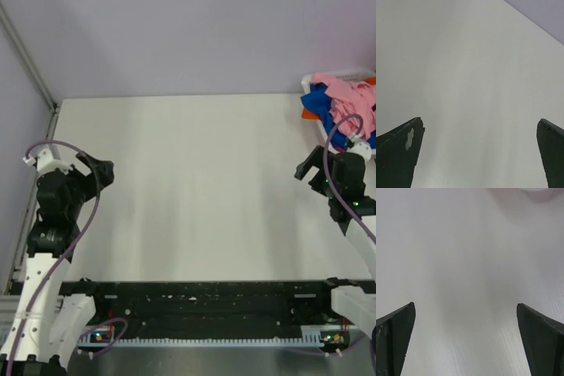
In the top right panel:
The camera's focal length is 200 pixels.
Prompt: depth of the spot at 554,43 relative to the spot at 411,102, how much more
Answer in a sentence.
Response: The additional distance from the camera to the spot at 554,43, beyond the spot at 411,102, is 31.0 cm.

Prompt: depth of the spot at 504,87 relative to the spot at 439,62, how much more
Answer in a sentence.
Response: The additional distance from the camera to the spot at 504,87, beyond the spot at 439,62, is 7.1 cm.

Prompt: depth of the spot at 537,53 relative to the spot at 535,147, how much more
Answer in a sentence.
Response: The additional distance from the camera to the spot at 537,53, beyond the spot at 535,147, is 12.1 cm.

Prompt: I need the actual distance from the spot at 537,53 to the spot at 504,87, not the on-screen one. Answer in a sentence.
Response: Going straight from the spot at 537,53 to the spot at 504,87 covers 20.5 cm.

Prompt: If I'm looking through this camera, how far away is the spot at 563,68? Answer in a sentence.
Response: The spot at 563,68 has a depth from the camera of 64.6 cm.

